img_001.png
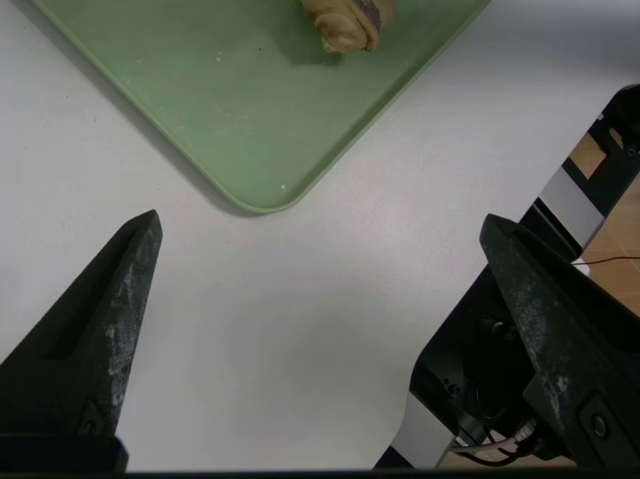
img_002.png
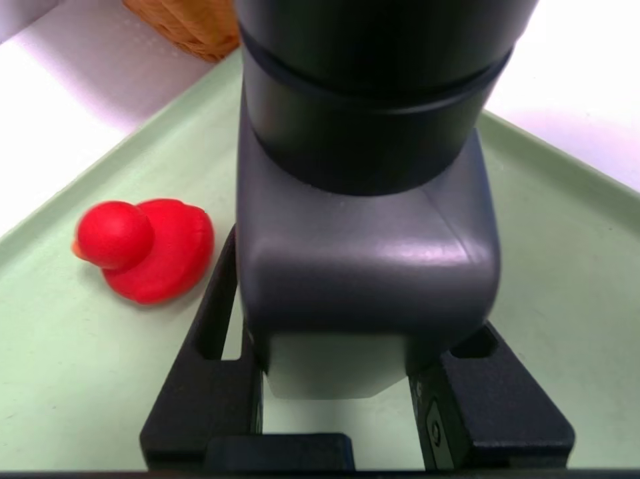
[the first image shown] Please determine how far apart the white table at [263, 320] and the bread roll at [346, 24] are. My estimate is 19.2 cm.
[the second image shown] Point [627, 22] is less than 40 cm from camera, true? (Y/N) Y
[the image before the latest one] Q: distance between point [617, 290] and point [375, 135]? Close to 141.1 cm.
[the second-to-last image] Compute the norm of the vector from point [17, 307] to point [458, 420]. It's about 41.2 cm.
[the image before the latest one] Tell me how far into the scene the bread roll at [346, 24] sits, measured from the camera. Around 26.6 cm.
